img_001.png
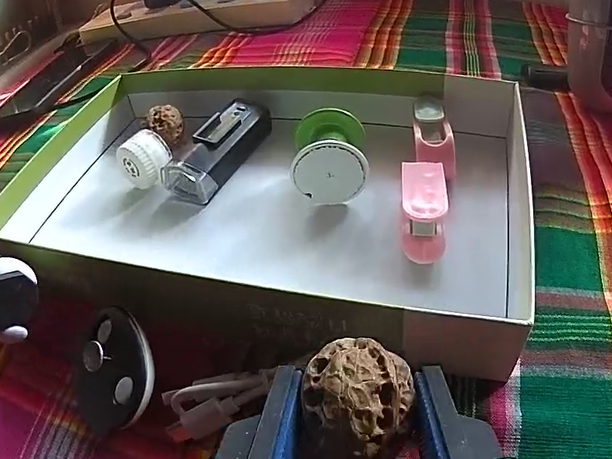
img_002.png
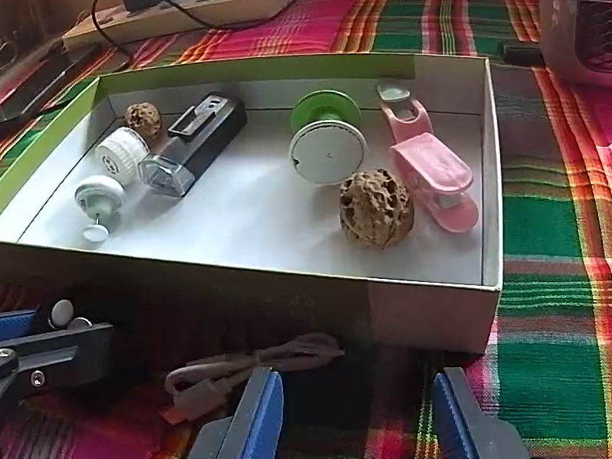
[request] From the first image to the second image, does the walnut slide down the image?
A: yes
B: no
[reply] B
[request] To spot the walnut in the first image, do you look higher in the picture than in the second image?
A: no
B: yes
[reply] A
